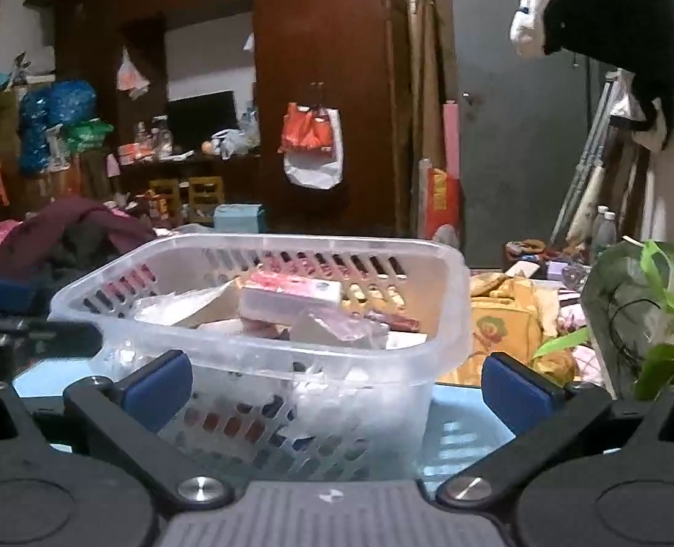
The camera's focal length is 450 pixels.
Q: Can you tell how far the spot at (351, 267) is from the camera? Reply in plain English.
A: 0.40 m or so.
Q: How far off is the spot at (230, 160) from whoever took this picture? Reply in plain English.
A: Roughly 2.68 m.
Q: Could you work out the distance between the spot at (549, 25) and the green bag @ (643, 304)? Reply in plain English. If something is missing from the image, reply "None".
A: 0.68 m
